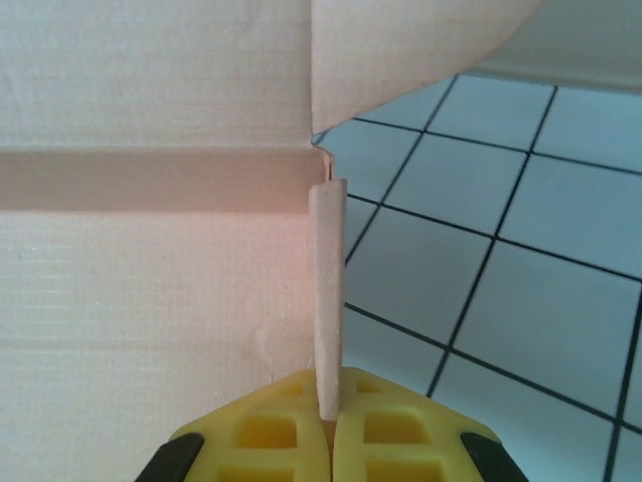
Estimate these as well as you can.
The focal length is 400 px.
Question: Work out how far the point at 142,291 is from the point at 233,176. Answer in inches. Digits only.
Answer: 1.7

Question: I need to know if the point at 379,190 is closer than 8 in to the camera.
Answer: No

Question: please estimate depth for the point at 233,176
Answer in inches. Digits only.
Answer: 4.0

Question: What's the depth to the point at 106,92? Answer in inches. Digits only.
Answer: 3.6

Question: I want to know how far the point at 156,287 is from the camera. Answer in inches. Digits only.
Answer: 4.4

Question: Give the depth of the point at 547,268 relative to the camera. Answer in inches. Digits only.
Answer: 11.3

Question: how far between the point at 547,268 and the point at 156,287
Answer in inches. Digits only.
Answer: 10.8

